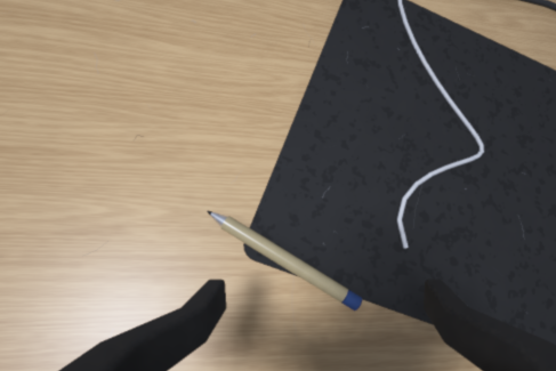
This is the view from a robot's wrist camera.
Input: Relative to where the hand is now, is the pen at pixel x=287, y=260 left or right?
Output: The answer is left.
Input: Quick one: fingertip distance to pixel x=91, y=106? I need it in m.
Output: Looks like 0.217 metres.
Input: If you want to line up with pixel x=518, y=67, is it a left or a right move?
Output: Going by the photo, right.
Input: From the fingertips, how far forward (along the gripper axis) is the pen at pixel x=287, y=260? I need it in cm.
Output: 5.9 centimetres.
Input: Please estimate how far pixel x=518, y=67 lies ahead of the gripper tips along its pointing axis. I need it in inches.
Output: About 8.3 inches, forward only.
